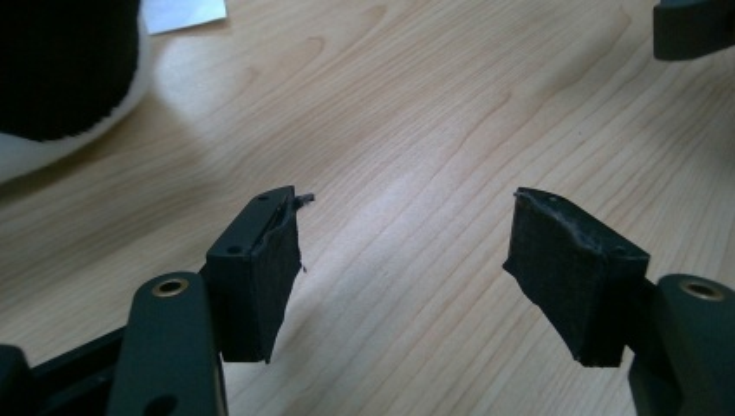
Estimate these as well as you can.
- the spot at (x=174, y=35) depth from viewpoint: 0.194 meters
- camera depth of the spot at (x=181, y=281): 0.070 meters
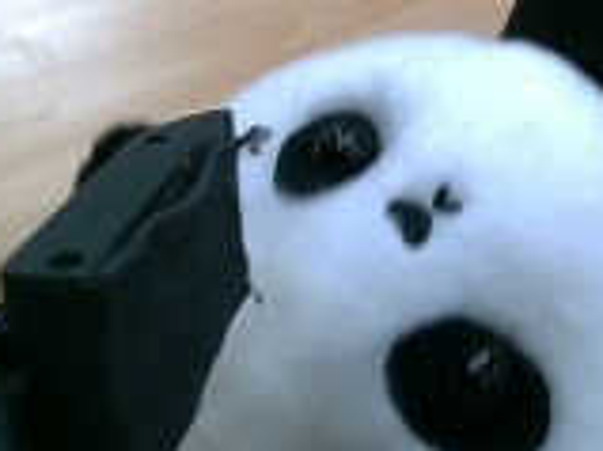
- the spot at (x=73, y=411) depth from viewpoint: 0.077 meters
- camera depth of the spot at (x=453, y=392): 0.138 meters
